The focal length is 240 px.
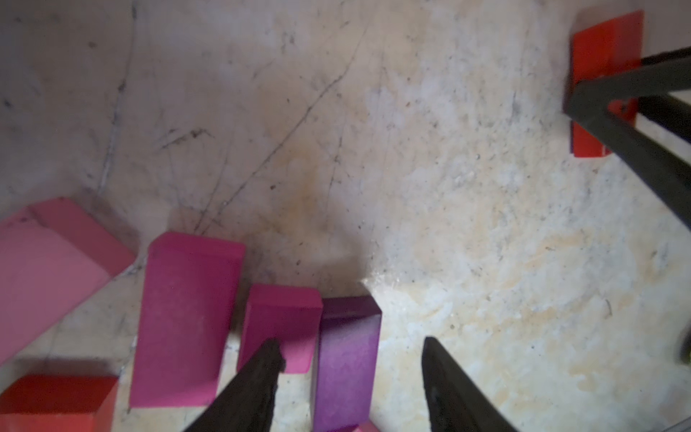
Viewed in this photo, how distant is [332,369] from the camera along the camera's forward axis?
110mm

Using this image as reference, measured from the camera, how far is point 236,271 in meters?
0.088

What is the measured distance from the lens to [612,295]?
18.7 centimetres

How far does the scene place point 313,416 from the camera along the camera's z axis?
0.115 metres

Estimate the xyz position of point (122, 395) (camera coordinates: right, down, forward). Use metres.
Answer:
(-0.093, 0.071, 0.100)

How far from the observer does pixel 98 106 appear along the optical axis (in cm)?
7.8

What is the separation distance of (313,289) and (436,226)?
6.9 cm

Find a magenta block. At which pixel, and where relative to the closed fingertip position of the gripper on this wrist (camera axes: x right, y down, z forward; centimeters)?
(186, 317), offset (-5.8, -1.6, -0.9)

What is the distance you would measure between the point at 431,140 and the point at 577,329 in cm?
19.2

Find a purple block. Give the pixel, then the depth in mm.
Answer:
(347, 359), 111 mm

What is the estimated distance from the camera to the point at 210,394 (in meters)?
0.096

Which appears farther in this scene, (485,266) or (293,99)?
(485,266)

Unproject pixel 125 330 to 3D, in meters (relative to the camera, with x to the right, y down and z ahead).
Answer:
(-0.087, 0.043, 0.095)

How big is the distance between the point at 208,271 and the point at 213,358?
0.112 feet

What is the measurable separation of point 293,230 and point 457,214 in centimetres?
8.5

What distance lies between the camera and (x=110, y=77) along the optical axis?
77 mm

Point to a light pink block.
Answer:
[48,269]

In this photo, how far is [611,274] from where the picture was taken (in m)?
0.181

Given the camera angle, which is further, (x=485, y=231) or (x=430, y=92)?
(x=485, y=231)
